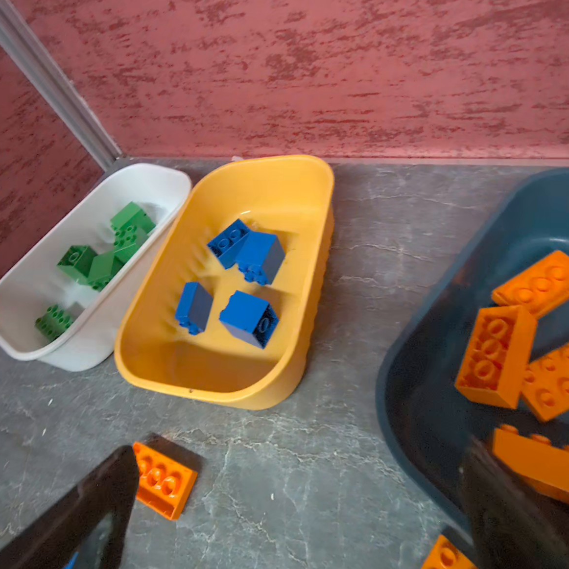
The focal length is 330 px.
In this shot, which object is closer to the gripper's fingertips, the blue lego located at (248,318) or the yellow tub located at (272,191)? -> blue lego
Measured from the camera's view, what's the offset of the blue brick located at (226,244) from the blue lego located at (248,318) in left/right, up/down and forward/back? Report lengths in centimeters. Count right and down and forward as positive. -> -3.5, -6.8, 7.5
